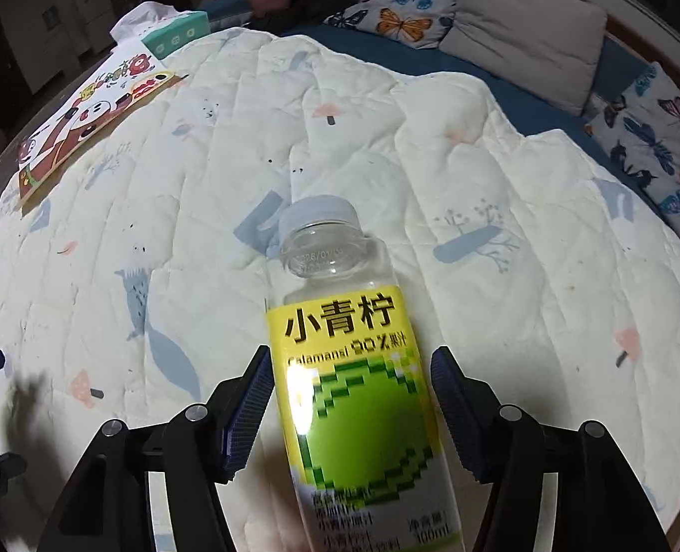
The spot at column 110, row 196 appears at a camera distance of 20.2 centimetres.
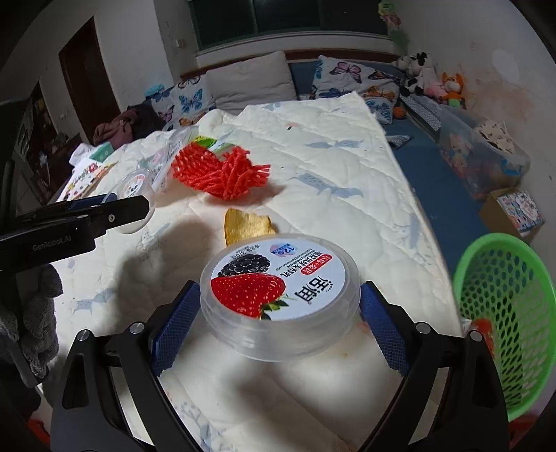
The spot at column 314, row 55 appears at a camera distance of 131.2 centimetres.
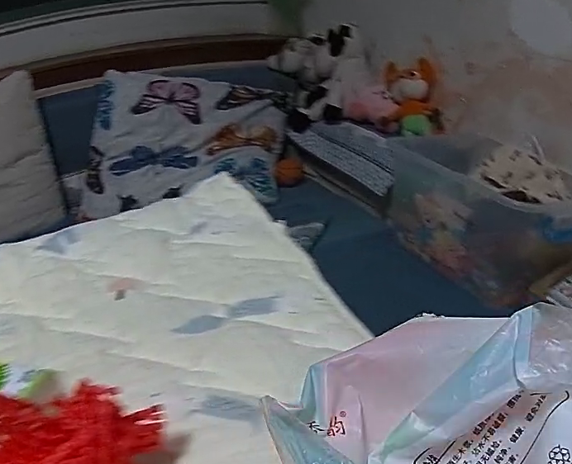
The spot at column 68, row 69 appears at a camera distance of 165.0 centimetres.
